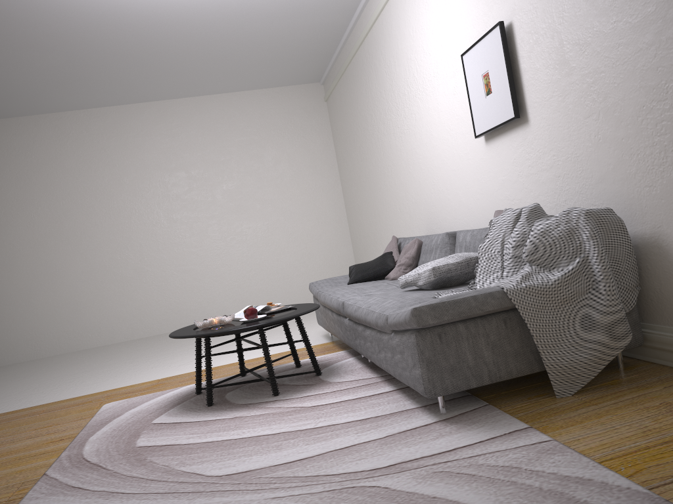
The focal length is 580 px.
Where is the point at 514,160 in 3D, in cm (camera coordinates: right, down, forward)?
(97, -58, 365)

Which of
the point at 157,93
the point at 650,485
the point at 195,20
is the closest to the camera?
the point at 650,485

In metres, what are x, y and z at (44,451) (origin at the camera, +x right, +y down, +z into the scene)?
(-1.66, 1.05, 3.07)

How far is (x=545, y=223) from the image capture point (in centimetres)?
270

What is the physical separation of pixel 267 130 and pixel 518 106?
556 cm

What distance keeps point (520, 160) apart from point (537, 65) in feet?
1.92

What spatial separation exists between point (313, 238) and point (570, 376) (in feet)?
20.9

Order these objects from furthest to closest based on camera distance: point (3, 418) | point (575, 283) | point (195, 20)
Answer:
point (195, 20)
point (3, 418)
point (575, 283)

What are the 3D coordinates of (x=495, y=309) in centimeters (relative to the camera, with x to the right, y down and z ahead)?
(57, 24, 244)

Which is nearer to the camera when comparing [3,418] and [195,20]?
[3,418]

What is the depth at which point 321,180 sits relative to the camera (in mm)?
8626

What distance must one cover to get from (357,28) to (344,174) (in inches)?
93.2

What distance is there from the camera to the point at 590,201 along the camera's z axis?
2981mm

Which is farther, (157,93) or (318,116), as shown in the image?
(318,116)

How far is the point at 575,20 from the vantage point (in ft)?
9.33

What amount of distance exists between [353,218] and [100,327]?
12.4ft

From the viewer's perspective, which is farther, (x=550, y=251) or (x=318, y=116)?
(x=318, y=116)

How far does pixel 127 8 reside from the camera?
521 centimetres

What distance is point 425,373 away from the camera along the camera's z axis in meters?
2.41

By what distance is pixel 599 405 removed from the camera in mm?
2290

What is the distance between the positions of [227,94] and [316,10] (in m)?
2.77

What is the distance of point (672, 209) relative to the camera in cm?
245

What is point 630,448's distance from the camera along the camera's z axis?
1.85 m
